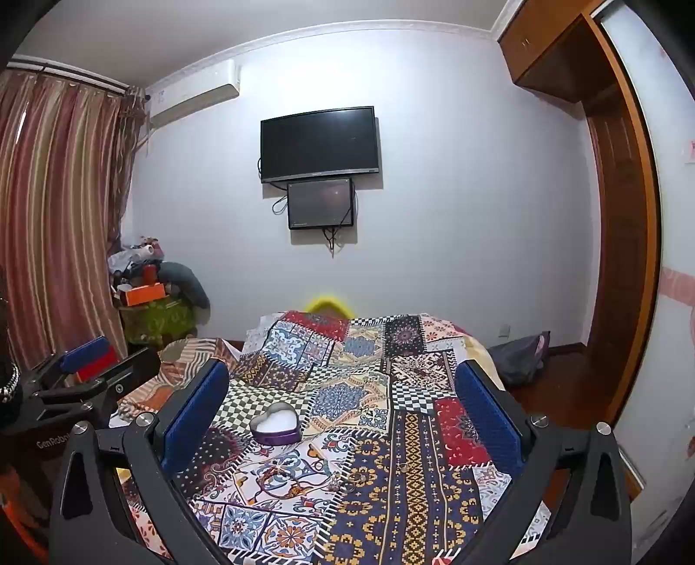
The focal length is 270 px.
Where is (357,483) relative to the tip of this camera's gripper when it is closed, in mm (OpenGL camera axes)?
(24, -229, -163)

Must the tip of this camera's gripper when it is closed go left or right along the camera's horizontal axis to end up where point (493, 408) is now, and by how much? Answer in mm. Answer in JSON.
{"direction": "right", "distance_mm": 53}

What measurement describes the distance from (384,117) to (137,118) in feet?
6.813

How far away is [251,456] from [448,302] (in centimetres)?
150.1

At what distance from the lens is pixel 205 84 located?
136.6 centimetres

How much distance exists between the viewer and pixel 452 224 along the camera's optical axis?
4.916ft

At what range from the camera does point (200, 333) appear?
6.230ft

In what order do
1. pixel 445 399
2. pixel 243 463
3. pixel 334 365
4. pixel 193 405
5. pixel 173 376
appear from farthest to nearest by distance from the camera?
pixel 173 376
pixel 334 365
pixel 445 399
pixel 243 463
pixel 193 405

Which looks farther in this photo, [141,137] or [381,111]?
[141,137]

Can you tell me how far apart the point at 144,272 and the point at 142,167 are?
1108mm

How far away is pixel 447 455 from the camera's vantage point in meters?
0.336

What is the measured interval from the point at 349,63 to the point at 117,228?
2192 millimetres

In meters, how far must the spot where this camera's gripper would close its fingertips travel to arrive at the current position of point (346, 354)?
0.766

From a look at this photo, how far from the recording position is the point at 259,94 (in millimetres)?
1466

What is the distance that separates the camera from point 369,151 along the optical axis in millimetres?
1420

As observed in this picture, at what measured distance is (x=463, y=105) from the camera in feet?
4.294

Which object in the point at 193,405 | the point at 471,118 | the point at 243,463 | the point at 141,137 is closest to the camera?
the point at 193,405

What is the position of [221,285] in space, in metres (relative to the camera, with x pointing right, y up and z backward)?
(-0.835, 0.016, -1.785)

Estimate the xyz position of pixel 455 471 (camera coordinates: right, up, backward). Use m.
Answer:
(0.170, -0.267, -0.293)

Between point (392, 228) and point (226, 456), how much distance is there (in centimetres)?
144.5

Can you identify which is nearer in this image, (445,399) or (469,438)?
(469,438)

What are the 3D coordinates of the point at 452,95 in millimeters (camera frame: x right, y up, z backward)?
(743, 1251, -1304)

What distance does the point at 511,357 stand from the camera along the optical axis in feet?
4.430

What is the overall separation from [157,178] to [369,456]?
91.93 inches

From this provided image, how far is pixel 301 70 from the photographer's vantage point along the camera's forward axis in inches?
54.79

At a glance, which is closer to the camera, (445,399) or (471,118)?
(445,399)

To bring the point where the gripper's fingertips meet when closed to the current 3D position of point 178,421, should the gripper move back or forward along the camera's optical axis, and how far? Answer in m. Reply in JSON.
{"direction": "back", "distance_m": 0.063}
